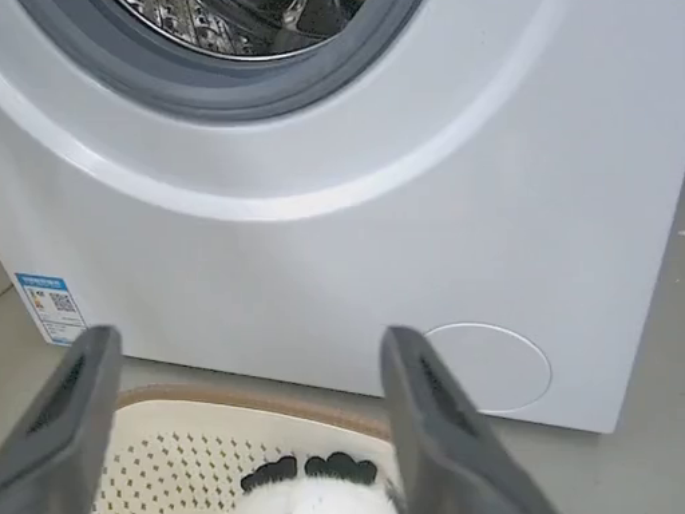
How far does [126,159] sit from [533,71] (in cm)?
33.2

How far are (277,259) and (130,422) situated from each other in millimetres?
184

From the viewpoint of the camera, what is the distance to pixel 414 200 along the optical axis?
1.607 feet

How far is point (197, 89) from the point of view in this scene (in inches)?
19.87

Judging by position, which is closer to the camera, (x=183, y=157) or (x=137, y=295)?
(x=183, y=157)

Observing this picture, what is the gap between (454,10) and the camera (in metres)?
0.42

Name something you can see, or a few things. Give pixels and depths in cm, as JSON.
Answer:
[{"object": "basket", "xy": [134, 463], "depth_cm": 52.6}]

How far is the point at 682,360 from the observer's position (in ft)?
2.27

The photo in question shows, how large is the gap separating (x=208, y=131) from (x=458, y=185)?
0.649 ft

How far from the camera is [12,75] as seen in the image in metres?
0.53

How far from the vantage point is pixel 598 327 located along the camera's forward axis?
0.52 meters

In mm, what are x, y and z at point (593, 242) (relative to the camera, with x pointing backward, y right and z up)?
(-477, 167, 9)

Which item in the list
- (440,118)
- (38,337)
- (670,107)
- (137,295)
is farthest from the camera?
(38,337)

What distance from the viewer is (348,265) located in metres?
0.55

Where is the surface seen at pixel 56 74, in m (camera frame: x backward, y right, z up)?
(-0.524, -0.235, 0.152)

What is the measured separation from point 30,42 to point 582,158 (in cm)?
42.0

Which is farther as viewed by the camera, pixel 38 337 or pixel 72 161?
pixel 38 337

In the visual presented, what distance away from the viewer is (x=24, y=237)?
63.6cm
